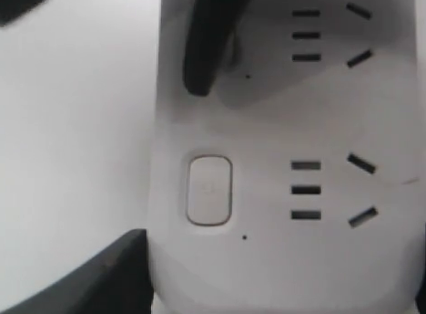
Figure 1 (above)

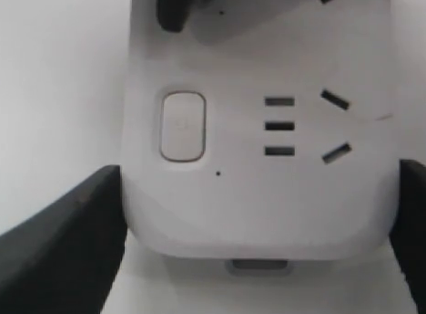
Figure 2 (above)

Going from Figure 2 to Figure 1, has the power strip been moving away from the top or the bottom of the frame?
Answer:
the top
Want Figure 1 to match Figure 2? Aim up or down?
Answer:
down
